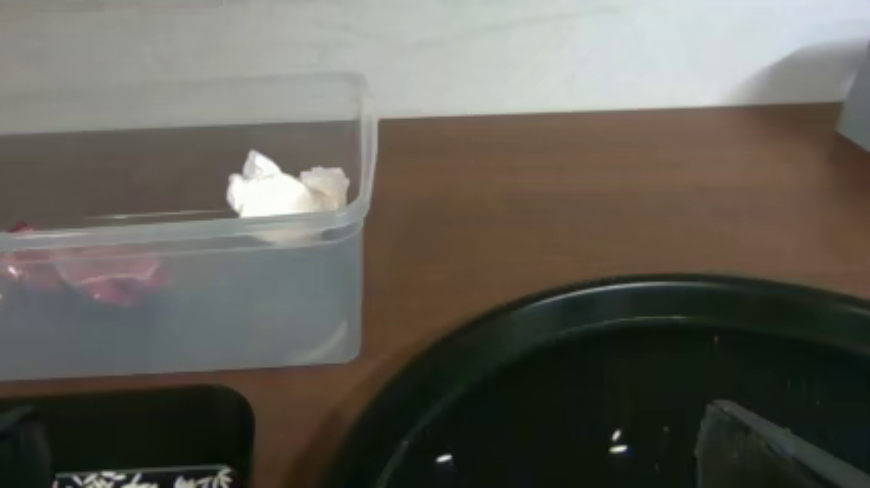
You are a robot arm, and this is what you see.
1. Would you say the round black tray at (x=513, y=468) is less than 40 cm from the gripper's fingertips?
Yes
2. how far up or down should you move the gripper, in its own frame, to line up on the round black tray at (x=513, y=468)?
Down 15.4 cm
